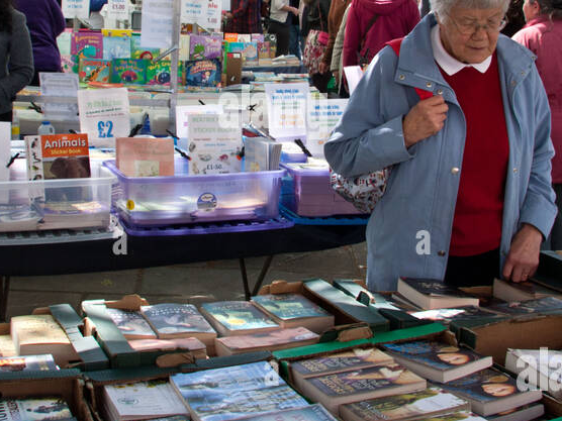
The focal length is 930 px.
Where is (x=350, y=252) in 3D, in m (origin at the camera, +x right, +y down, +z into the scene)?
(0.52, 0.32, 7.04)

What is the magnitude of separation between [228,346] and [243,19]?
11165 millimetres

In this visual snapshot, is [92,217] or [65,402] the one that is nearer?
[65,402]

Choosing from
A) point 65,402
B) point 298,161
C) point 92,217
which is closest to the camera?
point 65,402

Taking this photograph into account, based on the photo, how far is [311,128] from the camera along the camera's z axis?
4.85 meters

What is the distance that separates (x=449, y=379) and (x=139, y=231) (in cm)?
195

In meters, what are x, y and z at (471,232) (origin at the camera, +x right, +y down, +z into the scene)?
(0.62, 0.07, 3.04)

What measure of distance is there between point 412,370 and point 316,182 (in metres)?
1.97

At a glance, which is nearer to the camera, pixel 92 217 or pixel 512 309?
pixel 512 309

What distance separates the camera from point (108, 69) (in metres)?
7.66

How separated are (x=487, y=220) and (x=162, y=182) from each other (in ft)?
4.83

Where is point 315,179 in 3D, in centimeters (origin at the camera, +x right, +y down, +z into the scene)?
(16, -14, 418)

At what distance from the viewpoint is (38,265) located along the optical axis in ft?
12.1

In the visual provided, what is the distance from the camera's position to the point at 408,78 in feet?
9.40

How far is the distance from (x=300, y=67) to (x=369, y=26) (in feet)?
13.2

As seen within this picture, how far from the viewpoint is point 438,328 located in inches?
97.0

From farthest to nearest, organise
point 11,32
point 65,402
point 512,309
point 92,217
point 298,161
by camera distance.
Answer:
1. point 11,32
2. point 298,161
3. point 92,217
4. point 512,309
5. point 65,402

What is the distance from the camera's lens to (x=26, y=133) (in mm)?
5971

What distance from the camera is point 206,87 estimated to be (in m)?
7.55

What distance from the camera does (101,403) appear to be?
210cm

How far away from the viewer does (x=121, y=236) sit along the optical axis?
148 inches

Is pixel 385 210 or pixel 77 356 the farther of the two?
pixel 385 210

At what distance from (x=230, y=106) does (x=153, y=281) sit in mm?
2236
